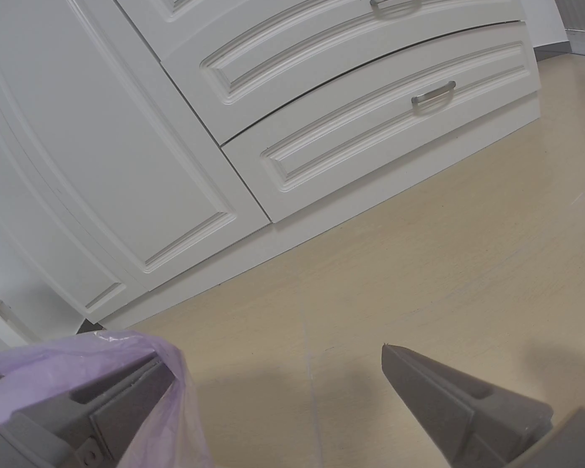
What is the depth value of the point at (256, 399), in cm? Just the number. 25.0
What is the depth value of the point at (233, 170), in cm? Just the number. 38.1
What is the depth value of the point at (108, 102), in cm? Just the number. 27.8
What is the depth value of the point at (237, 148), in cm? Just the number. 35.9
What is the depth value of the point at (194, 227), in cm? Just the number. 43.1
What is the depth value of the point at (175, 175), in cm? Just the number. 37.0
